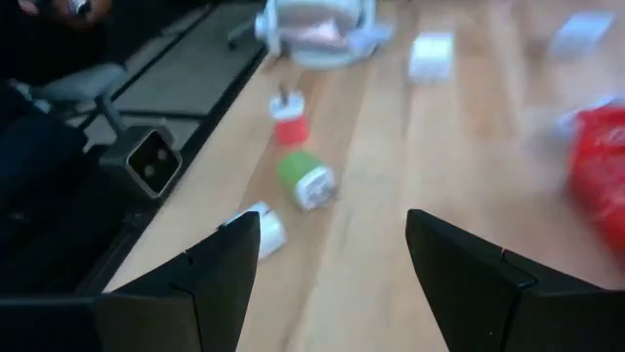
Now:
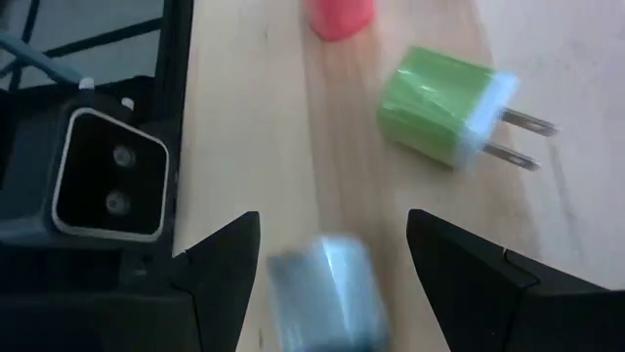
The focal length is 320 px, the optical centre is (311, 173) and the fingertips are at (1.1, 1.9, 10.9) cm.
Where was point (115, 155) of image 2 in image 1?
[158, 152]
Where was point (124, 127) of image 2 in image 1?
[167, 144]
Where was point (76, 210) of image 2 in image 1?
[135, 163]
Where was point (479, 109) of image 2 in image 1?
[308, 175]
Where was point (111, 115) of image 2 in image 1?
[165, 137]
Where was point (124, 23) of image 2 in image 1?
[187, 111]
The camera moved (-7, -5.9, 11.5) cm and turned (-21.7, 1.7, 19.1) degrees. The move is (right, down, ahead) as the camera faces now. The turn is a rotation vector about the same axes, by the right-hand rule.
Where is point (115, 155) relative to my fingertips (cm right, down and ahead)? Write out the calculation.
Same point in image 1: (158, 152)
Lens distortion: small
With the camera's turn undone = (158, 152) rotated by (21.7, -1.7, -19.1) degrees = (116, 83)
Disparity in y = 83 − 155 = -72 px
Pixels from centre = 83 − 173 = -90 px
Depth = (focal length × move down − pixels from centre × move ahead) / disparity = (320 × (-5.9) − (-90) × 11.5) / (-72) = (-1888 − (-1035)) / (-72) = -853 / (-72) = 11.8 cm
Right of the camera = (x − centre x) × depth / focal length = (115 − 311) × 11.8 / 320 = -7.2 cm
Down from the camera = (y − centre y) × depth / focal length = (155 − 173) × 11.8 / 320 = -0.7 cm
Offset = (right, down, depth) − fingertips = (-7.2, -0.7, 11.8) − (1.1, 1.9, 10.9) = (-8.3, -2.6, 0.9) cm
If I closed now, would that point be between the fingertips? no
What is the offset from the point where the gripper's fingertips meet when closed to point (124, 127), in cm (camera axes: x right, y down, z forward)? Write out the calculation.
Same point in image 1: (167, 144)
Lens distortion: small
With the camera's turn undone = (167, 144) rotated by (21.7, -1.7, -19.1) degrees = (120, 71)
Disparity in y = 71 − 127 = -56 px
Pixels from centre = 71 − 173 = -102 px
Depth = (focal length × move down − pixels from centre × move ahead) / disparity = (320 × (-5.9) − (-102) × 11.5) / (-56) = (-1888 − (-1173)) / (-56) = -715 / (-56) = 12.8 cm
Right of the camera = (x − centre x) × depth / focal length = (124 − 311) × 12.8 / 320 = -7.5 cm
Down from the camera = (y − centre y) × depth / focal length = (127 − 173) × 12.8 / 320 = -1.8 cm
Offset = (right, down, depth) − fingertips = (-7.5, -1.8, 12.8) − (1.1, 1.9, 10.9) = (-8.6, -3.7, 1.9) cm
If I closed now, would that point be between the fingertips? no
